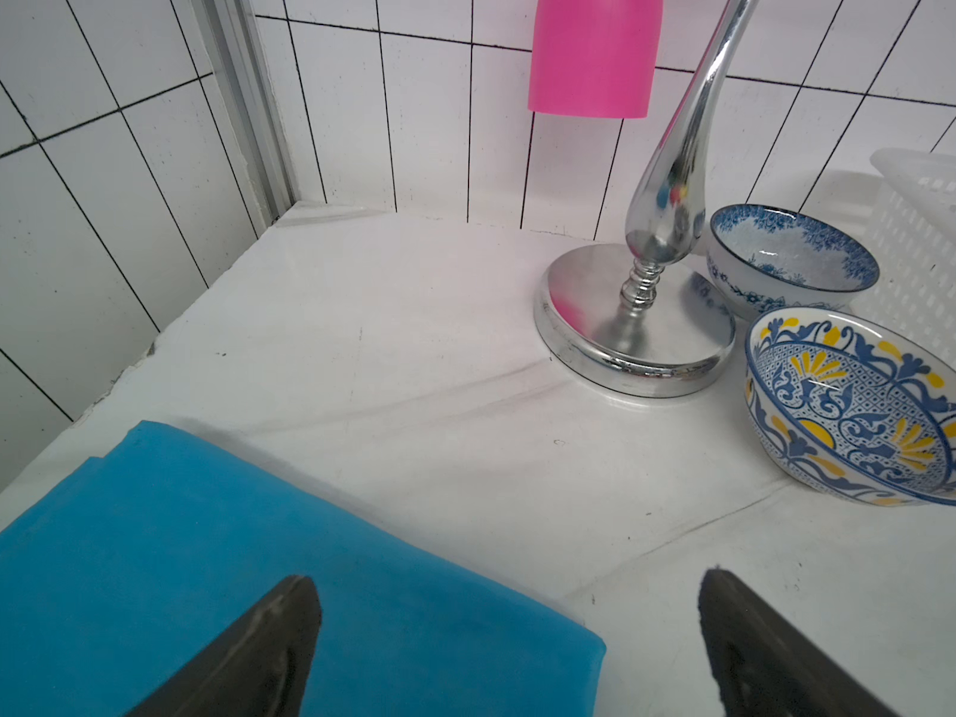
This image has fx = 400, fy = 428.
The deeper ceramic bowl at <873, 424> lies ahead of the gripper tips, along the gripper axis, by 130 millimeters.
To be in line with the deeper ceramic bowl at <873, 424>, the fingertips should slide 221 millimeters to the right.
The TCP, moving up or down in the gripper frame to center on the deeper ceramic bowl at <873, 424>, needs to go 49 millimeters down.
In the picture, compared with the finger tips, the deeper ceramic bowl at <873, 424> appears higher.
